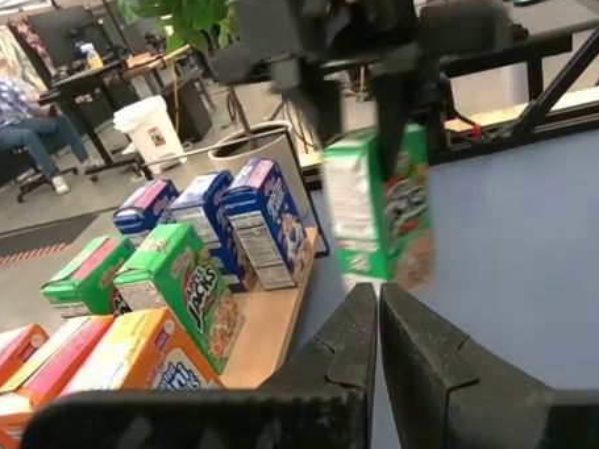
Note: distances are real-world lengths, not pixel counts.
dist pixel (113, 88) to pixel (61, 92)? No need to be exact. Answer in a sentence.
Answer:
In the real scene, pixel (113, 88) and pixel (61, 92) are separated by 0.5 m, point to point.
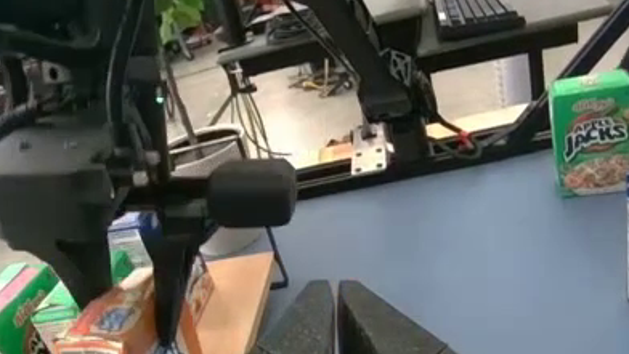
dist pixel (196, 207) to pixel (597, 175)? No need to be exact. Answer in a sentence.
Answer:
In the real scene, pixel (196, 207) and pixel (597, 175) are separated by 0.5 m, point to point.
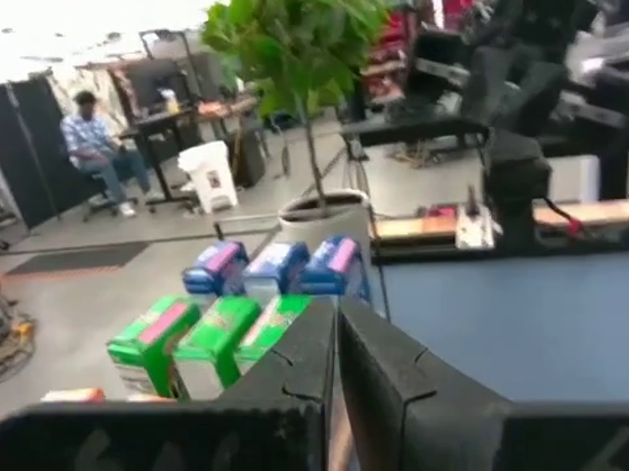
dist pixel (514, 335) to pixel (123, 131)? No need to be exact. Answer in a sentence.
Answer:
In the real scene, pixel (514, 335) and pixel (123, 131) are separated by 4.2 m, point to point.
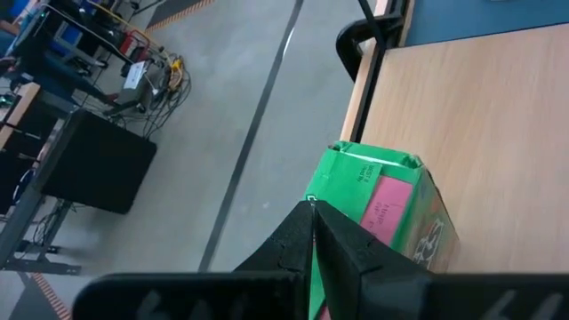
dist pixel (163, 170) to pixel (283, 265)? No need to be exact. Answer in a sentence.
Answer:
In the real scene, pixel (163, 170) and pixel (283, 265) are separated by 2.2 m, point to point.
